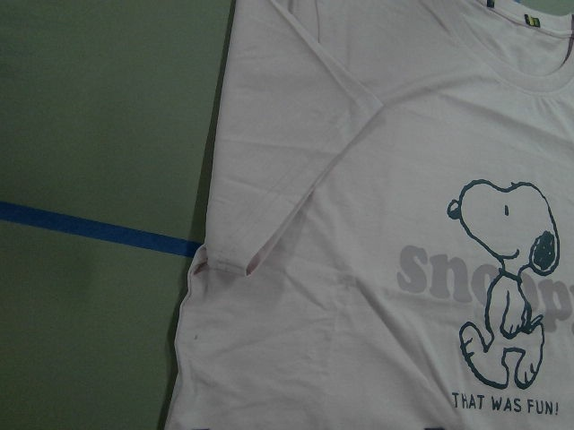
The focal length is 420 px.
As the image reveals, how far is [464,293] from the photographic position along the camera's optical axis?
322 millimetres

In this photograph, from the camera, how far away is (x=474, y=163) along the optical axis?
0.35 meters

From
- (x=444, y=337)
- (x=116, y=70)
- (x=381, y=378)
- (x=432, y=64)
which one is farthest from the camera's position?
(x=432, y=64)

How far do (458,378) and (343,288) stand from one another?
115mm

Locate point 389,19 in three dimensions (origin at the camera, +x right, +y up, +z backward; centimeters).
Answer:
(8.4, 16.3, -34.2)

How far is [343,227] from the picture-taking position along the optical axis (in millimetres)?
296

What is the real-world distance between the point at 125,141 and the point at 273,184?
0.320 feet

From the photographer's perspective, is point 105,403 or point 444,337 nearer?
point 105,403

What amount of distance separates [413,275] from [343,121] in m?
0.13

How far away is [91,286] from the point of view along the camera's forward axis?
23.7 centimetres

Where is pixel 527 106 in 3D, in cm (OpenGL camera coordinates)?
(22.0, 10.2, -38.1)

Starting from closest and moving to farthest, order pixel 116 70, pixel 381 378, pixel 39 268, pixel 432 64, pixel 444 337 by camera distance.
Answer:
1. pixel 39 268
2. pixel 116 70
3. pixel 381 378
4. pixel 444 337
5. pixel 432 64

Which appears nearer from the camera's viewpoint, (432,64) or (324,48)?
(324,48)

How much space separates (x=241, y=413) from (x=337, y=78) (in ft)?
0.79

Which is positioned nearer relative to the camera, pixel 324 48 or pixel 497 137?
pixel 324 48

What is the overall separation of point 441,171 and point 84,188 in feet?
0.85

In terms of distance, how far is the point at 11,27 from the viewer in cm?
24.3

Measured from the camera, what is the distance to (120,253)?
0.24 m

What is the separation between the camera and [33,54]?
0.805 feet

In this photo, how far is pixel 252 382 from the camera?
25.7cm

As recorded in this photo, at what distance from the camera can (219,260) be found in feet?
0.81

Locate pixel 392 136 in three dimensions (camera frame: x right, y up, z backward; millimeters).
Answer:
(81, 63, -324)

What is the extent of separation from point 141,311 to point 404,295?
18.1 centimetres
